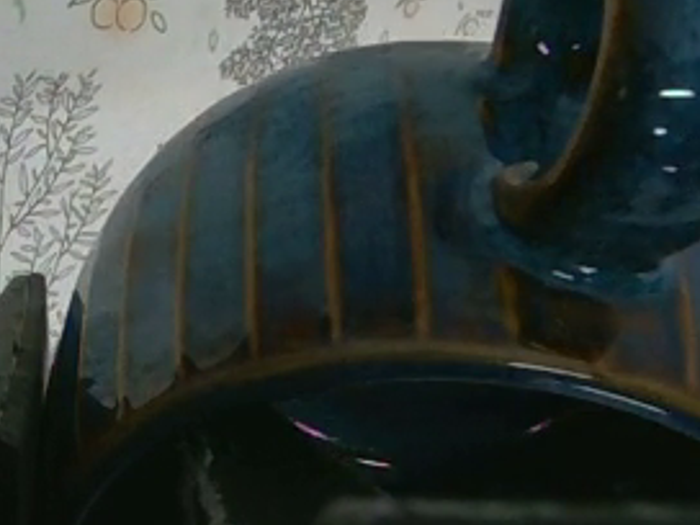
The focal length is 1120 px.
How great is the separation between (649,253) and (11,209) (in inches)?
8.71

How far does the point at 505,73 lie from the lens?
0.353 ft

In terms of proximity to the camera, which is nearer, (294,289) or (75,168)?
(294,289)

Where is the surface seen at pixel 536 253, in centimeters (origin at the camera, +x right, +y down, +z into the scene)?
(1.4, -0.1, 9.5)

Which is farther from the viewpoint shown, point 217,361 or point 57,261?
point 57,261

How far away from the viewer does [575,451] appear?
107mm

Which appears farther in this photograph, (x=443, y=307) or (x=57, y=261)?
(x=57, y=261)

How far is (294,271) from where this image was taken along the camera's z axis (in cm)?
9.6

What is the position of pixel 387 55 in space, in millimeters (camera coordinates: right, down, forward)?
(3, -21, 114)

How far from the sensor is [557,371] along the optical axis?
0.298 feet

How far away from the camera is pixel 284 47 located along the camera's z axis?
1.056ft

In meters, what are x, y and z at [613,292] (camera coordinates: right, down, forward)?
(0.020, 0.002, 0.097)

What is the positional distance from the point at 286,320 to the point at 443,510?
2.29 inches

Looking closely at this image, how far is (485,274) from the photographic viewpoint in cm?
9.4

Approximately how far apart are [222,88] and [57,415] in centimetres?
21.7

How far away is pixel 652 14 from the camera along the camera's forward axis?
8.5 centimetres

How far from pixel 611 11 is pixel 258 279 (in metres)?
0.035

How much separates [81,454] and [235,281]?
2.1 centimetres

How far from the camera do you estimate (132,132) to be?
30.0 centimetres

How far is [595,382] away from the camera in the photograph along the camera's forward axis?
0.301 feet
